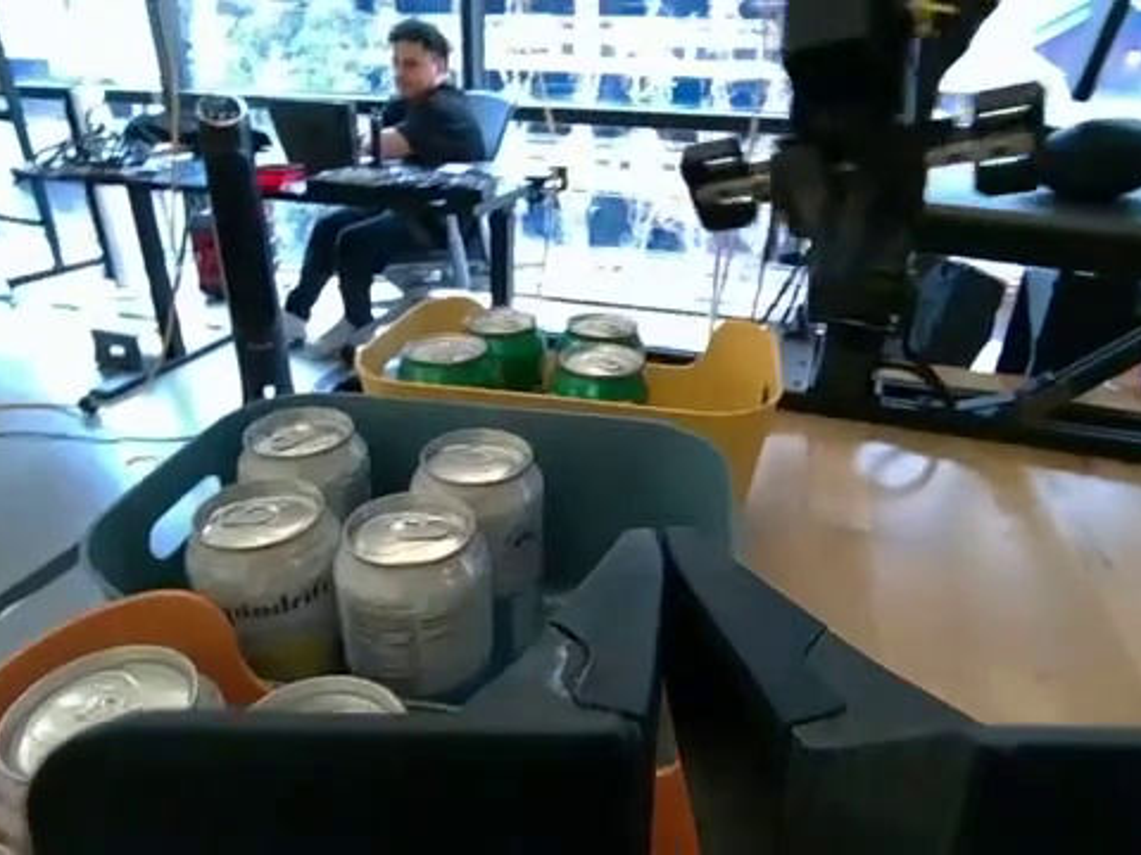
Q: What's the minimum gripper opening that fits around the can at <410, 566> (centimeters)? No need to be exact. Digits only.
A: 6
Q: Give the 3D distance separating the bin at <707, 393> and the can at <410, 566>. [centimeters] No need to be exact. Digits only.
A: 36
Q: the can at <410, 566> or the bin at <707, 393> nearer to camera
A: can
